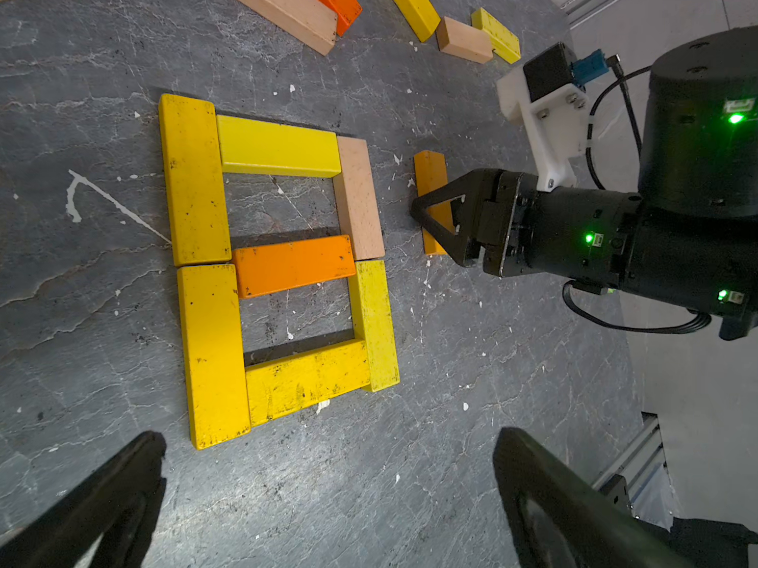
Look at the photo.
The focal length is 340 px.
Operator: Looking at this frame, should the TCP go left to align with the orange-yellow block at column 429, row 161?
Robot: No
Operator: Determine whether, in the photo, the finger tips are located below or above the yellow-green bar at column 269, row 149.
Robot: In the photo, the finger tips are below the yellow-green bar at column 269, row 149.
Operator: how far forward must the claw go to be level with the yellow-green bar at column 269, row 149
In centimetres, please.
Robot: About 16.6 centimetres along the axis.
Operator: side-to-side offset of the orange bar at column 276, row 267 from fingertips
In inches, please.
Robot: From here, 1.3 inches left.
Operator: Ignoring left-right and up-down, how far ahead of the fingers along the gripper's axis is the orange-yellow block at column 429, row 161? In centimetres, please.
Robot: That'd be 25.9 centimetres.
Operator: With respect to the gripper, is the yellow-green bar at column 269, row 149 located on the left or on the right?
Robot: Left.
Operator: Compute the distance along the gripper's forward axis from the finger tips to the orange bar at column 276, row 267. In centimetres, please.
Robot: About 12.7 centimetres along the axis.
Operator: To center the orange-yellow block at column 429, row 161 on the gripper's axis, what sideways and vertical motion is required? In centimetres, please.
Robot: Move the gripper 9.2 centimetres right and 2.3 centimetres up.
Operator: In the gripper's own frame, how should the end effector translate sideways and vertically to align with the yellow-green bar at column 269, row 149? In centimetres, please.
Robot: The in-plane displacement from the gripper axis to the yellow-green bar at column 269, row 149 amounts to 3.9 centimetres left and 4.9 centimetres up.
